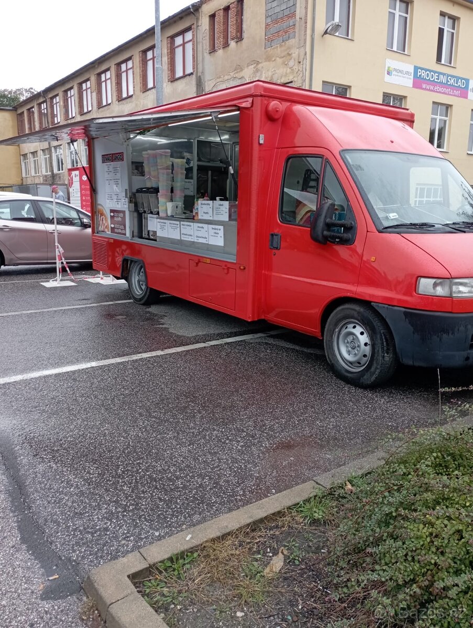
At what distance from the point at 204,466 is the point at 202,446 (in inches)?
12.0

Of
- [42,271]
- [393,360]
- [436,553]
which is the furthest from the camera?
[42,271]

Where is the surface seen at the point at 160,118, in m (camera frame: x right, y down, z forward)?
(-0.95, -2.44, 6.58)

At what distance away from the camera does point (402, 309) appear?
4.65 m

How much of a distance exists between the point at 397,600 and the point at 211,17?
23.1m

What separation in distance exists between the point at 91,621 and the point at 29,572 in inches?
20.0

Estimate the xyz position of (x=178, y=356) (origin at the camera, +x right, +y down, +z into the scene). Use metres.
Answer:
(-0.66, 0.49, 6.10)

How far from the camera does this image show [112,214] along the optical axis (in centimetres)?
911

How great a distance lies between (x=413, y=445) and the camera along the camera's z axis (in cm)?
288

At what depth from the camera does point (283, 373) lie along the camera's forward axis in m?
5.61

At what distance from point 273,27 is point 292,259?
612 inches

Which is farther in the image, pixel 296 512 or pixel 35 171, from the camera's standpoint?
pixel 35 171

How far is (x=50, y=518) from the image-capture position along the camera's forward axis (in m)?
3.06

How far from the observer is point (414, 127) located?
69.2 ft

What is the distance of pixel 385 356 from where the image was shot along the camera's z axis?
4.87 m

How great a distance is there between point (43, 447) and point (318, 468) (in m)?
2.02

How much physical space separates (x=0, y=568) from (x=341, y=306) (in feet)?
12.0

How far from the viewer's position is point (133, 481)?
3.46 meters

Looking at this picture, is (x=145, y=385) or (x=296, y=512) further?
(x=145, y=385)

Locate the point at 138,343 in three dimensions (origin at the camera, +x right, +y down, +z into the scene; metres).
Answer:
(-1.22, 0.37, 6.57)

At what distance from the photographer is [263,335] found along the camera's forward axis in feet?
23.2

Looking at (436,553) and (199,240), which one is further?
(199,240)

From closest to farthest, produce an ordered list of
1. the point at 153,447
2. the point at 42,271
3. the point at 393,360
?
the point at 153,447
the point at 393,360
the point at 42,271
